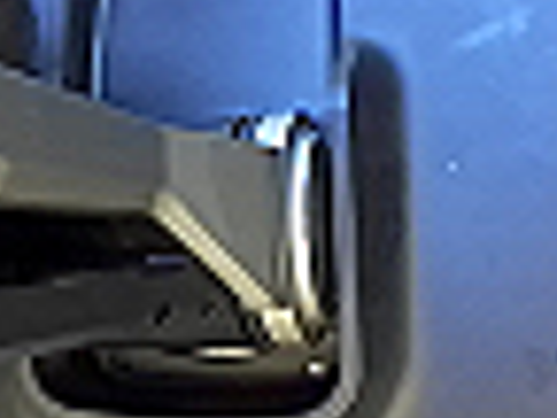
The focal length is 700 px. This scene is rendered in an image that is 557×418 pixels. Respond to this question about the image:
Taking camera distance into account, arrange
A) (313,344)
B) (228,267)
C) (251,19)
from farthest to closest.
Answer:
(251,19), (313,344), (228,267)

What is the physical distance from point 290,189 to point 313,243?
0.03 meters

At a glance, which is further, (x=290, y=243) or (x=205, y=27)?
(x=205, y=27)

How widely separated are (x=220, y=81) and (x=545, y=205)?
21.0 cm

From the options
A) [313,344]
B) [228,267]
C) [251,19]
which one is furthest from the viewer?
[251,19]

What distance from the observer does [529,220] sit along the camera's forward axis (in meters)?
0.36

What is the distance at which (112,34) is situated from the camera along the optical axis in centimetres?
50.4

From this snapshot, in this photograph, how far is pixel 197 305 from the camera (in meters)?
0.28

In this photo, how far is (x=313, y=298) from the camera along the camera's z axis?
317 millimetres

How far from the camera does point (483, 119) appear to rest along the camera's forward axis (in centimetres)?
37.5

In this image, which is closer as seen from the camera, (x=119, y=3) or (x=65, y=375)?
(x=65, y=375)

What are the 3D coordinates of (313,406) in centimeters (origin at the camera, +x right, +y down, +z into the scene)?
(1.7, 10.1, 35.0)

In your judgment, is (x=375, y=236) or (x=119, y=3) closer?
(x=375, y=236)

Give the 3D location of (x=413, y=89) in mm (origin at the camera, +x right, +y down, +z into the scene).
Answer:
(73, -65, 387)

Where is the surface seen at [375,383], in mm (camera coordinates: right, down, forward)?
(50, 92, 363)

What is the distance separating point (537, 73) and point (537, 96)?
13 millimetres

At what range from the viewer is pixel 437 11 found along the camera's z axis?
0.39m

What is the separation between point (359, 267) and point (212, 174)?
5.40 inches

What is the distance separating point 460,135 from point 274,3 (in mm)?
151

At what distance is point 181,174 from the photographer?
0.805ft

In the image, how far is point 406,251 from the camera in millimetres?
372

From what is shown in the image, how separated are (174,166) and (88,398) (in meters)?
0.22

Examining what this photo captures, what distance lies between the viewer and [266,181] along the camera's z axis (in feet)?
0.98
